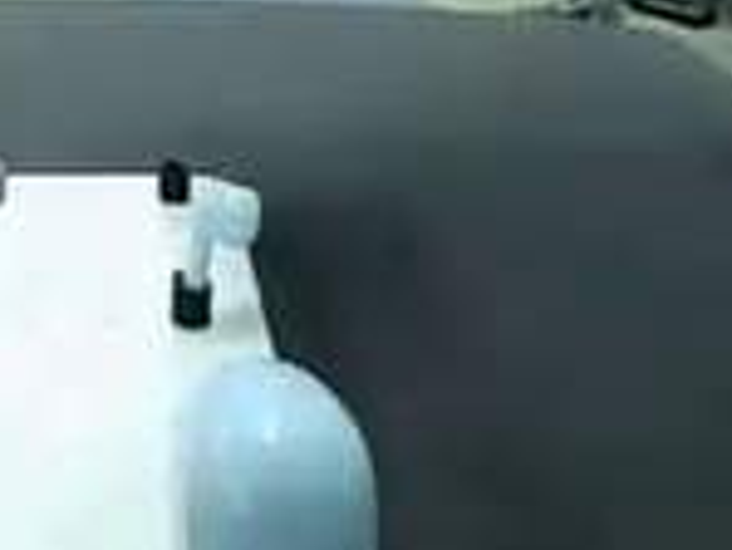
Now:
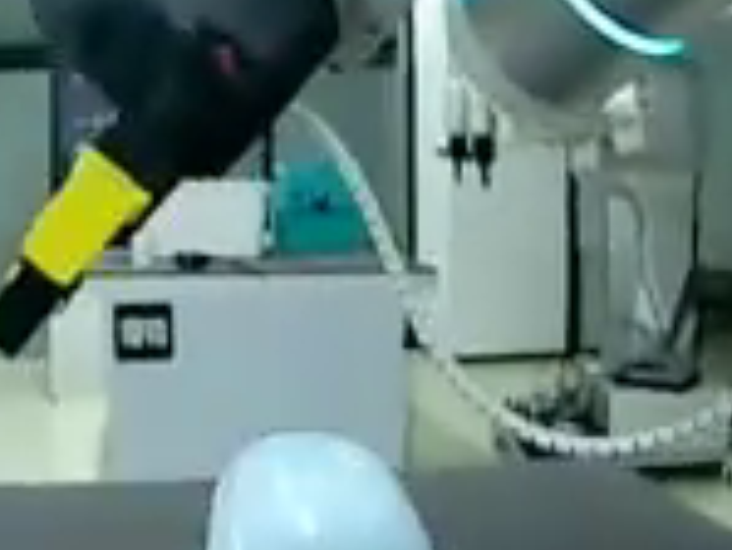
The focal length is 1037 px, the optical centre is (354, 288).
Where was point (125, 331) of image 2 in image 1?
out of view
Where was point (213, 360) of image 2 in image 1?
out of view
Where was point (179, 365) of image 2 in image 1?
out of view
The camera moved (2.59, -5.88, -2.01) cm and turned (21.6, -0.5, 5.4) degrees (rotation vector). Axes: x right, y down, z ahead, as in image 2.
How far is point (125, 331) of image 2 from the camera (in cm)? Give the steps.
In image 1: out of view, so can't triangulate
Estimated depth ≈ 248.2 cm
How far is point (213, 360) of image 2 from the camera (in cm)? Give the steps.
In image 1: out of view, so can't triangulate
Estimated depth ≈ 251.0 cm
